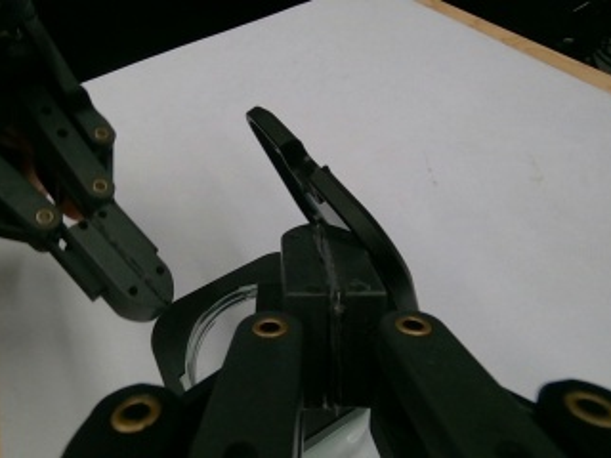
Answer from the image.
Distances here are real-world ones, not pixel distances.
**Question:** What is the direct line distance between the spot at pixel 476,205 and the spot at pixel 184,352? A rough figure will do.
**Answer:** about 229 millimetres

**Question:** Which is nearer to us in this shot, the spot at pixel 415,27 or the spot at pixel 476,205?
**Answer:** the spot at pixel 476,205

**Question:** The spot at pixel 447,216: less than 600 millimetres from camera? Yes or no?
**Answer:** yes

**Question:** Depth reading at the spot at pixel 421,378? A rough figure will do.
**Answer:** about 59 millimetres

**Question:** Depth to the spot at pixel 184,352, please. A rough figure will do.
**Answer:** about 147 millimetres

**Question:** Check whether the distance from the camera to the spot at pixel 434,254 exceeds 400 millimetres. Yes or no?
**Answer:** no

